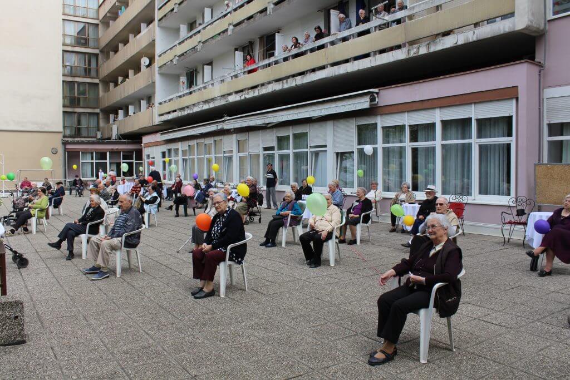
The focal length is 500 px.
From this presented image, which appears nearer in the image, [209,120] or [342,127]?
[342,127]

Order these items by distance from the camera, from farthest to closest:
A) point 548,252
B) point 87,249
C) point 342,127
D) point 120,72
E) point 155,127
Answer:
1. point 120,72
2. point 155,127
3. point 342,127
4. point 87,249
5. point 548,252

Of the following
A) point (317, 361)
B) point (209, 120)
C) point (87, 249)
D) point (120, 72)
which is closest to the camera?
point (317, 361)

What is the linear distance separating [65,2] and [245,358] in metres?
53.0

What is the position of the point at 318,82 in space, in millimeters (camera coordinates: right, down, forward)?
(1285, -4121, 19031)

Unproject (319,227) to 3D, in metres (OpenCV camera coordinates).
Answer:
(0.63, 0.69, 9.04)

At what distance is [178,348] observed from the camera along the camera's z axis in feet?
15.8

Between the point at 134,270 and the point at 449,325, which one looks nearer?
the point at 449,325

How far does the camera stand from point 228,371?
4.25 m

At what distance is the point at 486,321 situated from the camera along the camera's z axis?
560cm

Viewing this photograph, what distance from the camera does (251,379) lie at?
13.4 feet

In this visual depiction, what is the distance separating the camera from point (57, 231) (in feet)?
47.1

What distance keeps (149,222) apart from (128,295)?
30.2ft

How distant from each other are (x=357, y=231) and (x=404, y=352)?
252 inches

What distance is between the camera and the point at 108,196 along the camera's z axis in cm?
1584

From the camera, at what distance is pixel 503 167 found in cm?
1245

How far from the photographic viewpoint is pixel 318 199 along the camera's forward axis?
831cm

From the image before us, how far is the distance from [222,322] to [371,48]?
12.6 metres

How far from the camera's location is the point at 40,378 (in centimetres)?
417

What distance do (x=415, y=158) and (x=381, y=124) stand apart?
5.71 ft

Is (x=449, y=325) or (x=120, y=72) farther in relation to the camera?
(x=120, y=72)

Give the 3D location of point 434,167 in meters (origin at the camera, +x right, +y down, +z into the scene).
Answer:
(4.23, -0.63, 14.11)

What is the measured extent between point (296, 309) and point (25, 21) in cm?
4430
